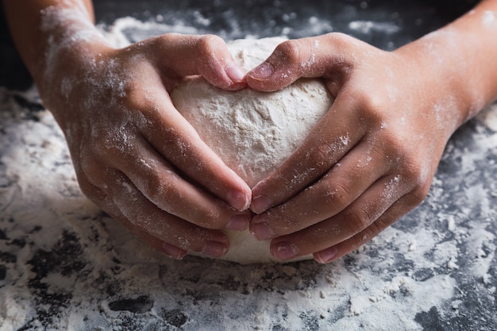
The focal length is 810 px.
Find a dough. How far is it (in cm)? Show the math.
Pixel: (252, 128)
Edge pixels: (247, 263), (255, 40)
Span in pixels = sqrt((255 - 247)^2 + (263 - 40)^2) = 223 px
Real span ≈ 12.5 cm
Depth = focal length * real span / span in pixels = 810 * 12.5 / 223 = 45.4 cm
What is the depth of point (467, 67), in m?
0.523
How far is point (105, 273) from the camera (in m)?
0.482
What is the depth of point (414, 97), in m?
0.469
